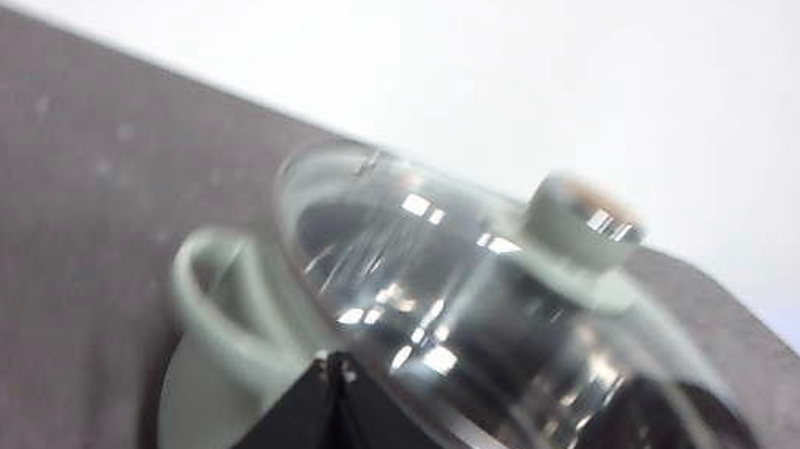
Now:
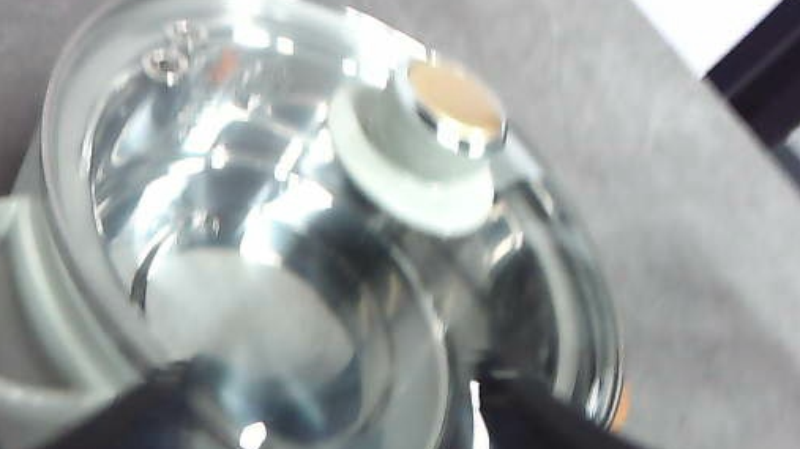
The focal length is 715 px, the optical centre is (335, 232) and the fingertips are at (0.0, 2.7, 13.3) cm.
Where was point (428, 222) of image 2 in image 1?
[582, 292]
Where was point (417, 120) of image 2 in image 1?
[570, 213]
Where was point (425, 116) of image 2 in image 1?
[577, 209]
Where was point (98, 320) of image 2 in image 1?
[305, 294]
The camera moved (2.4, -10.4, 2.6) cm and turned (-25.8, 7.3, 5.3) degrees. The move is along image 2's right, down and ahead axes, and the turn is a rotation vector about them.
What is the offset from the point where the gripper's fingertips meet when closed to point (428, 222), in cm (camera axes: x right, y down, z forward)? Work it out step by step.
Match in image 1: (582, 292)
Lens distortion: small
With the camera's turn undone = (582, 292) rotated by (25.8, -7.3, -5.3) degrees = (486, -59)
Shift in y = -59 − 222 = -281 px
Pixels from centre = -59 − 232 = -291 px
Depth = (focal length × move down − pixels from centre × move ahead) ÷ shift = (715 × (-10.4) − (-291) × 2.6) ÷ (-281) = (-7436 − (-756.6)) ÷ (-281) = -6679.4 ÷ (-281) = 23.8 cm
Right of the camera = (x − centre x) × depth ÷ focal length = (428 − 335) × 23.8 ÷ 715 = 3.1 cm
Down from the camera = (y − centre y) × depth ÷ focal length = (222 − 232) × 23.8 ÷ 715 = -0.3 cm
From the fingertips = (right, down, depth) − fingertips = (3.1, -0.3, 23.8) − (0.0, 2.7, 13.3) = (3.1, -3.0, 10.5) cm
Between the fingers? no
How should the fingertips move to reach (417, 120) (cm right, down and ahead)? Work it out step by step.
Match in image 1: (570, 213)
Lens distortion: small
With the camera's turn undone = (570, 213) rotated by (25.8, -7.3, -5.3) degrees = (476, -151)
Shift in y = -151 − 120 = -271 px
Pixels from centre = -151 − 232 = -383 px
Depth = (focal length × move down − pixels from centre × move ahead) ÷ shift = (715 × (-10.4) − (-383) × 2.6) ÷ (-271) = (-7436 − (-995.8)) ÷ (-271) = -6440.2 ÷ (-271) = 23.8 cm
Right of the camera = (x − centre x) × depth ÷ focal length = (417 − 335) × 23.8 ÷ 715 = 2.7 cm
Down from the camera = (y − centre y) × depth ÷ focal length = (120 − 232) × 23.8 ÷ 715 = -3.7 cm
From the fingertips = (right, down, depth) − fingertips = (2.7, -3.7, 23.8) − (0.0, 2.7, 13.3) = (2.7, -6.4, 10.5) cm
Between the fingers? no
